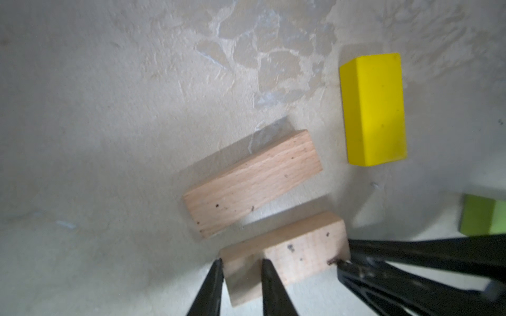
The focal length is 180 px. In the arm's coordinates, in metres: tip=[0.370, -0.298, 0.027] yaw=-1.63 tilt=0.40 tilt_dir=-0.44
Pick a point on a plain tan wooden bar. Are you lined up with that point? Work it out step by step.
Plain tan wooden bar: at (301, 251)
Going straight down, the gripper lands at: (240, 250)
Gap right in the picture ≈ 0.034 m
Gap up in the picture ≈ -0.003 m
Picture right, in the arm's axes = (cos(yaw), sin(yaw)) = (cos(-1.63), sin(-1.63)) = (-0.059, -0.998)
Picture up, in the arm's axes = (-sin(yaw), cos(yaw)) = (0.998, -0.059)
Move = gap right × picture right + gap up × picture up = 0.034 × (-0.059, -0.998) + (-0.003) × (0.998, -0.059) = (-0.005, -0.034) m
Goal = tip + move = (0.370, -0.298) + (-0.005, -0.034) = (0.365, -0.332) m
Length of the move = √((-0.005)² + (-0.034)²) = 0.034 m
Lined up (within 0.02 m)? 0.034 ≥ 0.02, so no
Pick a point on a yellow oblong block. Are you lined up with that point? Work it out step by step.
Yellow oblong block: at (373, 109)
Going straight down, the gripper lands at: (240, 250)
Gap right in the picture ≈ 0.079 m
Gap up in the picture ≈ 0.073 m
Picture right, in the arm's axes = (cos(yaw), sin(yaw)) = (cos(-1.63), sin(-1.63)) = (-0.059, -0.998)
Picture up, in the arm's axes = (-sin(yaw), cos(yaw)) = (0.998, -0.059)
Move = gap right × picture right + gap up × picture up = 0.079 × (-0.059, -0.998) + 0.073 × (0.998, -0.059) = (0.068, -0.083) m
Goal = tip + move = (0.370, -0.298) + (0.068, -0.083) = (0.438, -0.381) m
Length of the move = √(0.068² + (-0.083)²) = 0.107 m
Lined up (within 0.02 m)? 0.107 ≥ 0.02, so no
